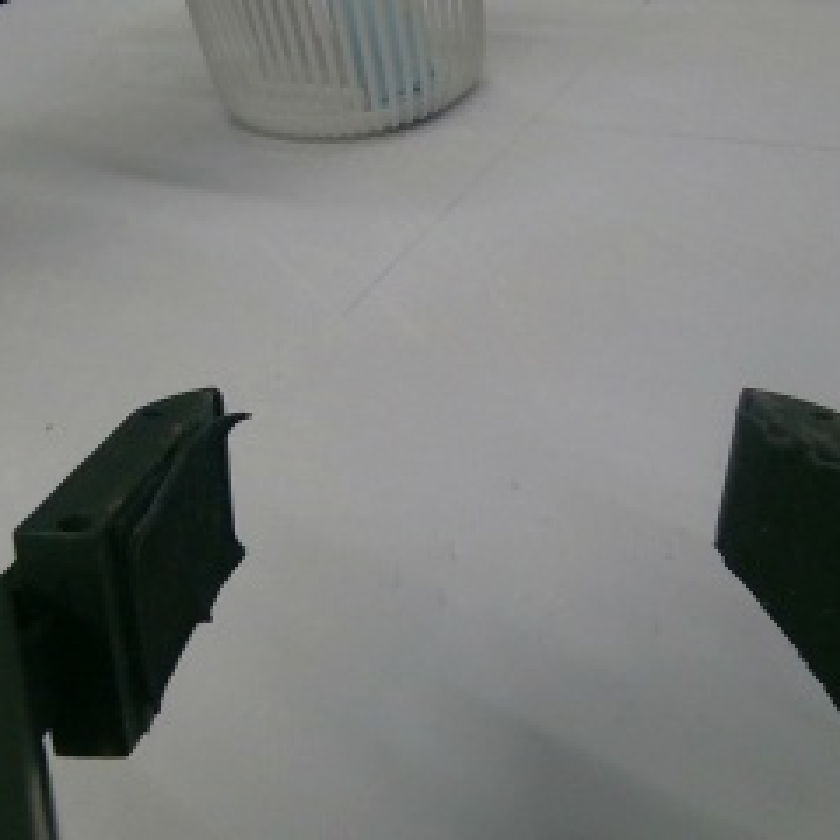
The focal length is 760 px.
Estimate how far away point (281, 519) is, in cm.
17.7
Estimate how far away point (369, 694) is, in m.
0.14
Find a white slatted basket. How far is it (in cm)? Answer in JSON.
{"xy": [330, 68], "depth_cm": 29.2}
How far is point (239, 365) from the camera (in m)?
0.22
